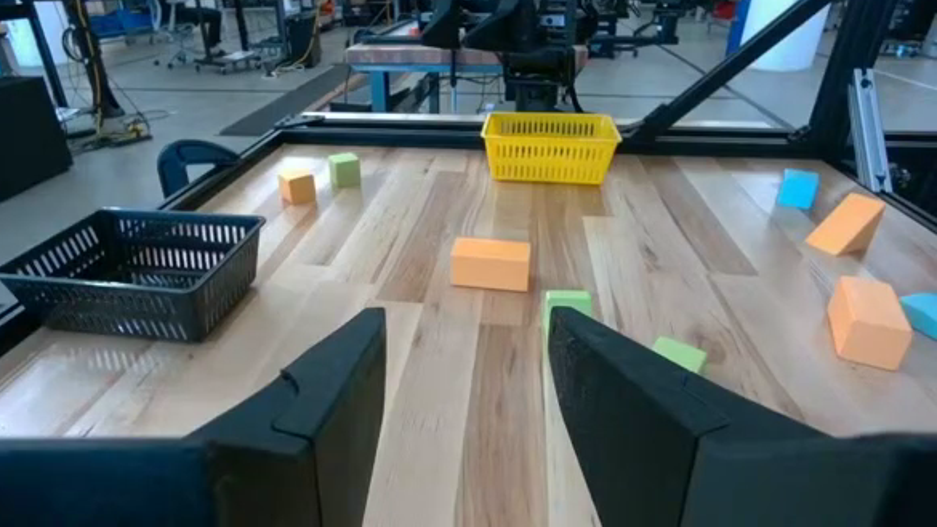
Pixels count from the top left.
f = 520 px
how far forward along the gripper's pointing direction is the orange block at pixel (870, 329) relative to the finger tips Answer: 18.5 cm
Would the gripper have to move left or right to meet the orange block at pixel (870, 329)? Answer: Right
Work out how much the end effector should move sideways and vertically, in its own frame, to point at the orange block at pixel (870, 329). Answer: Right 26.3 cm, down 10.3 cm
